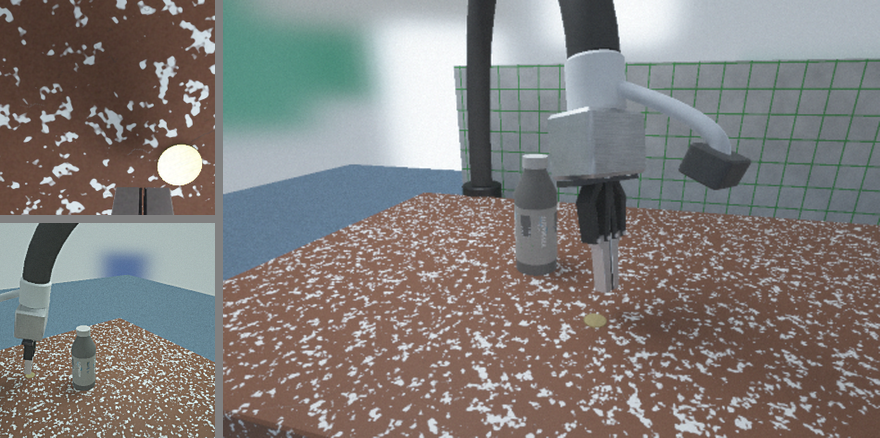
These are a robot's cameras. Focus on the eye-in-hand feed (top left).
(1) What's the range from the camera to the coin @ column 179, row 164? I need it in metres. Tell me briefly.
Solution: 0.164 m.
(2) distance from camera to pixel column 95, row 23? I need it in metres. Tell me briefly.
Solution: Roughly 0.147 m.
(3) depth from camera for pixel column 135, row 162
I need it in metres. Tell me briefly.
Solution: Depth: 0.167 m.
